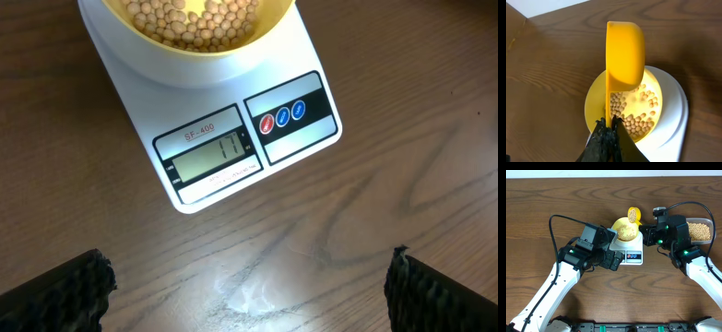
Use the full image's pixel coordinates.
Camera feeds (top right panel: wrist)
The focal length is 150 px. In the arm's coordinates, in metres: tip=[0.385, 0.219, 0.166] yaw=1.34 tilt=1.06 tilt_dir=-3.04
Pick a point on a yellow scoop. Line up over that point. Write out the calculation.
Yellow scoop: pixel (625, 53)
Spot straight below the gripper: (658, 152)
Error right in the image ≈ 0.023 m, ignoring height (the point only appears left of the landing spot because of the viewpoint)
Error up in the image ≈ 0.048 m
Image right, in the arm's axes = (cos(yaw), sin(yaw)) = (cos(1.34), sin(1.34)) = (0.229, 0.973)
Image up, in the arm's axes = (-sin(yaw), cos(yaw)) = (-0.973, 0.229)
Move = error right × image right + error up × image up = 0.023 × (0.229, 0.973) + 0.048 × (-0.973, 0.229) = (-0.041, 0.033) m
Target = tip + move = (0.385, 0.219) + (-0.041, 0.033) = (0.344, 0.252) m
Distance to move = √((-0.041)² + 0.033²) = 0.053 m
Already lined up (within 0.02 m)? 0.053 ≥ 0.02, so no
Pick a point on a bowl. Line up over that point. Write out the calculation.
Bowl: pixel (590, 108)
Spot straight below the gripper: (658, 152)
Error right in the image ≈ -0.084 m
Error up in the image ≈ 0.062 m
Image right, in the arm's axes = (cos(yaw), sin(yaw)) = (cos(1.34), sin(1.34)) = (0.229, 0.973)
Image up, in the arm's axes = (-sin(yaw), cos(yaw)) = (-0.973, 0.229)
Move = error right × image right + error up × image up = -0.084 × (0.229, 0.973) + 0.062 × (-0.973, 0.229) = (-0.080, -0.068) m
Target = tip + move = (0.385, 0.219) + (-0.080, -0.068) = (0.305, 0.151) m
Distance to move = √((-0.080)² + (-0.068)²) = 0.105 m
Already lined up (within 0.02 m)? 0.105 ≥ 0.02, so no
